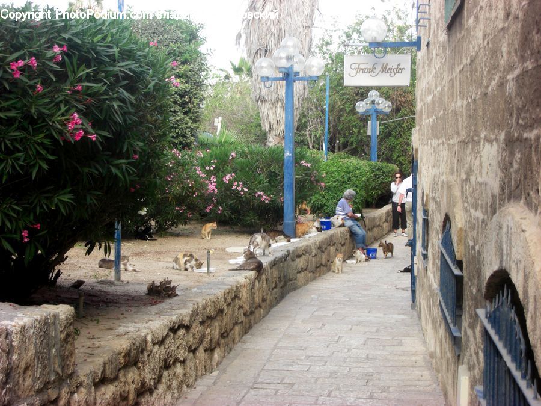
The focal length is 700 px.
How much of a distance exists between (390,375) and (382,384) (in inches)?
13.9

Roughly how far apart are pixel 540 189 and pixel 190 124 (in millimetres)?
20524

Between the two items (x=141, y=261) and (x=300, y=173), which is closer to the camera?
(x=141, y=261)

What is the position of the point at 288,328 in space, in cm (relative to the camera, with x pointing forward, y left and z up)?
(866, -22, -156)

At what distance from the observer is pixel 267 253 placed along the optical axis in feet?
34.2

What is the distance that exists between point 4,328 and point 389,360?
4.95m

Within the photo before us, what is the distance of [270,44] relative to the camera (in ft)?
70.9

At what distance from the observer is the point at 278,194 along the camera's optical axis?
653 inches

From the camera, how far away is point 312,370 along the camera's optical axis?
6848 millimetres

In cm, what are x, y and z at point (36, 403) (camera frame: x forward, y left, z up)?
(332, 111, -95)

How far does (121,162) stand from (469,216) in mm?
2837

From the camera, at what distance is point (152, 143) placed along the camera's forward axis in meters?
6.28

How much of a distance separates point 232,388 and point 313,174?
11.3 m

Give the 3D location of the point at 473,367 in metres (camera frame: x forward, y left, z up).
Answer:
(3.97, -1.15, -0.93)

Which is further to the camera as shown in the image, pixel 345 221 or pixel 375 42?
pixel 345 221

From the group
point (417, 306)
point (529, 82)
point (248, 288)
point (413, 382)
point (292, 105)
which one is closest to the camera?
point (529, 82)

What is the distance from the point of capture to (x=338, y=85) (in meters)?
33.8

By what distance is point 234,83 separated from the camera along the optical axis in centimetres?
5366

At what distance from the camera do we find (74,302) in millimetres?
6602

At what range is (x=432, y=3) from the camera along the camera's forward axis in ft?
23.7

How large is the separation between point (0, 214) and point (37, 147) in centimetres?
54

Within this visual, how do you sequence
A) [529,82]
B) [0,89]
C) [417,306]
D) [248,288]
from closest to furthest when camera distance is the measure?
1. [529,82]
2. [0,89]
3. [248,288]
4. [417,306]
